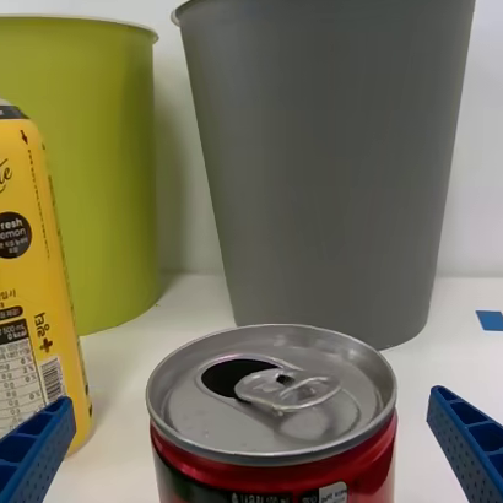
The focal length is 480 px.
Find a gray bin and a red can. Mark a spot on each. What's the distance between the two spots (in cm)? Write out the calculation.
Gray bin: pixel (326, 138), depth ~ 27.5 cm
Red can: pixel (271, 493), depth ~ 8.0 cm
Gap in the image plane ~ 11.8 cm
Depth gap = 27.5 - 8.0 = 19.5 cm
Total distance = sqrt(gap in the image plane**2 + depth gap**2) = sqrt(11.8**2 + 19.5**2) = 22.8 cm
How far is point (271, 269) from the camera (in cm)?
32.2
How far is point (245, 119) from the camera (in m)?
0.29
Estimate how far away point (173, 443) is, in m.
0.09
